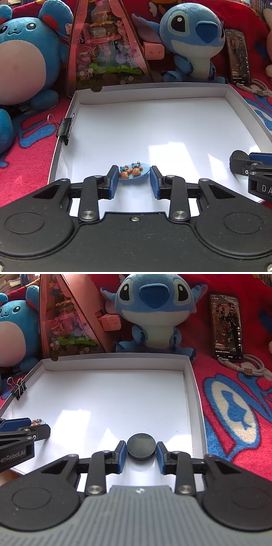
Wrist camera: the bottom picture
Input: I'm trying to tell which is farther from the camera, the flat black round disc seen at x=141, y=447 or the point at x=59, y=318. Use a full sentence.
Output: Comparing how far the flat black round disc seen at x=141, y=447 and the point at x=59, y=318 are from the camera, the farther is the point at x=59, y=318.
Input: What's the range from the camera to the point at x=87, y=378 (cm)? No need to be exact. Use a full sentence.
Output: Looking through the camera, the point at x=87, y=378 is about 27 cm away.
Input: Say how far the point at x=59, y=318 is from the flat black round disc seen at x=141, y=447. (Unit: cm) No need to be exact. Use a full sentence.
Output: The actual distance between the point at x=59, y=318 and the flat black round disc seen at x=141, y=447 is close to 31 cm.
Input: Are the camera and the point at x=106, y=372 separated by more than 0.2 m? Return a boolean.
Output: true
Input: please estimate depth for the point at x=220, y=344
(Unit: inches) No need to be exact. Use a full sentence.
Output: The camera sees the point at x=220, y=344 at a depth of 11 in.
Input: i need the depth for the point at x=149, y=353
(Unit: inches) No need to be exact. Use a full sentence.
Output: The point at x=149, y=353 has a depth from the camera of 10 in.
